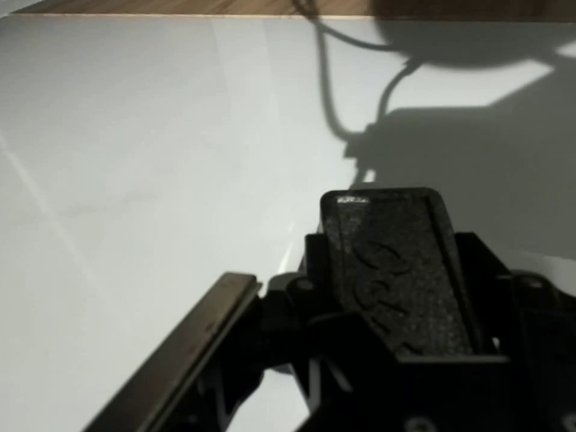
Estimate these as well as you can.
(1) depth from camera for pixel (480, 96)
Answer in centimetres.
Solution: 33.4
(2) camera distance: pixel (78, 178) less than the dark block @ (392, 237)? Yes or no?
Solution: no
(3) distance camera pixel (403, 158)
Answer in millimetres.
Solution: 313
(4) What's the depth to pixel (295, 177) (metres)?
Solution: 0.328
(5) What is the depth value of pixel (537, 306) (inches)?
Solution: 4.2
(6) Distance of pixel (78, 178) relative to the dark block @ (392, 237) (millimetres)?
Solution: 330
